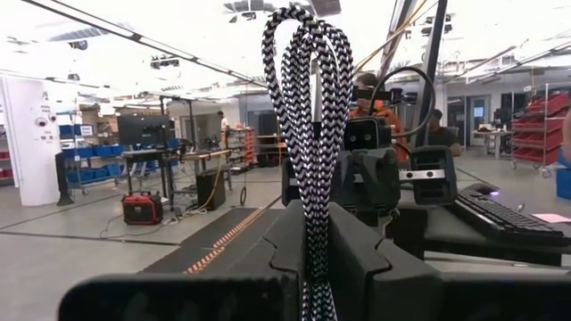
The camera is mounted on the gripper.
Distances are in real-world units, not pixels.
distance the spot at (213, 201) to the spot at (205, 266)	1.74 meters.
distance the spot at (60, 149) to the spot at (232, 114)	2.99 meters.
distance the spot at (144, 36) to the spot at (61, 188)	3.01 meters.
